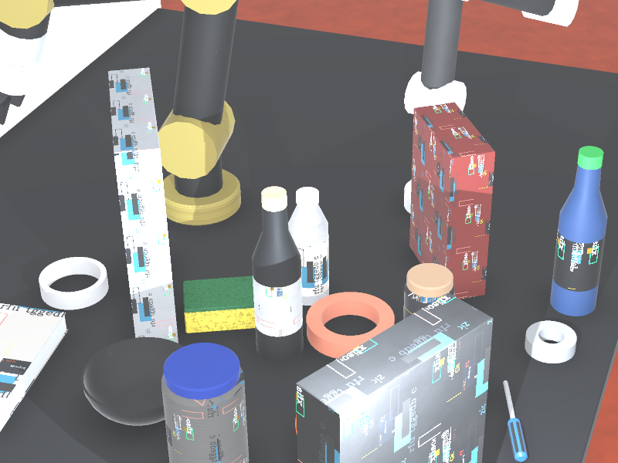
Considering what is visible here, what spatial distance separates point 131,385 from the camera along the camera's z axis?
1533mm

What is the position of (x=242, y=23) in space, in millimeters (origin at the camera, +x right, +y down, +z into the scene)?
(-130, -410, 2463)

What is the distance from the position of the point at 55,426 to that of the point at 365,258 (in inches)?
20.23

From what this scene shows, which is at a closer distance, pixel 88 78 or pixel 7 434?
pixel 7 434

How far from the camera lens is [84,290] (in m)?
1.671

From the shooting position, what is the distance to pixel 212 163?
1.788 metres

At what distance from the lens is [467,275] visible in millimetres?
1662

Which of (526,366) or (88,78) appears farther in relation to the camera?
(88,78)

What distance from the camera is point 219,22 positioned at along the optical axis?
1.689 meters

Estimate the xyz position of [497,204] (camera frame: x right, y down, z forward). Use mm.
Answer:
(284, -41, 1882)

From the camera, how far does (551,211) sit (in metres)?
1.861

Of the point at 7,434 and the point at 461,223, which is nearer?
the point at 7,434

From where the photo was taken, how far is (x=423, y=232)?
5.626 feet

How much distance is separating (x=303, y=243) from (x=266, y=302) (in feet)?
0.409

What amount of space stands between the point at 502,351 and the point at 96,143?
820 millimetres

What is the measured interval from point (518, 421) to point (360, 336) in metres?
0.234

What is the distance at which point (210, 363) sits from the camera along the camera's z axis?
1.343 m

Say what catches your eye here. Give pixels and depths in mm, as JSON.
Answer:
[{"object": "jar", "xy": [205, 405], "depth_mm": 1314}, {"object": "box", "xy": [142, 203], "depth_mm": 1483}]
